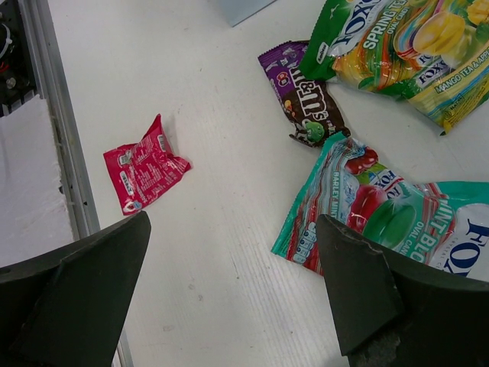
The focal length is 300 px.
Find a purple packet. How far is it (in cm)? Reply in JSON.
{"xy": [308, 105], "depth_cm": 29.1}
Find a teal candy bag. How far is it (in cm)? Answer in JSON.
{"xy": [433, 223], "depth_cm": 22.3}
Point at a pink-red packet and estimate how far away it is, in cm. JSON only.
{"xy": [145, 168], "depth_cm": 35.3}
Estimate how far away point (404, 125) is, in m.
0.277
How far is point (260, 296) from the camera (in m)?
0.298
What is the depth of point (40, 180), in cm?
43.0
